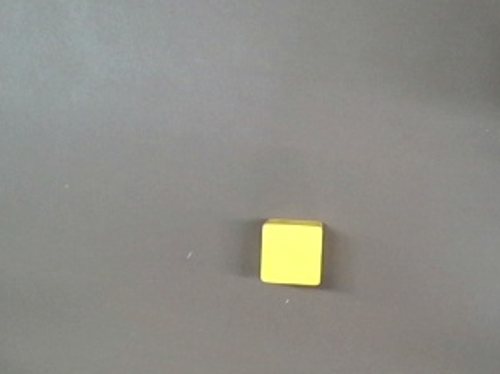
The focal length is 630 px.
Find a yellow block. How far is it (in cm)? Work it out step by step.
Pixel: (293, 243)
Edges: (290, 283), (293, 220)
Apparent size = √((293 − 290)² + (283 − 220)²) = 63 px
True size ≈ 5.3 cm
Depth = focal length × true size ÷ apparent size = 630 × 5.3 ÷ 63 = 53.0 cm
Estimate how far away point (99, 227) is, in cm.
58.2
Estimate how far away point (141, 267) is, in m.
0.58
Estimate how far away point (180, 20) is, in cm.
55.9
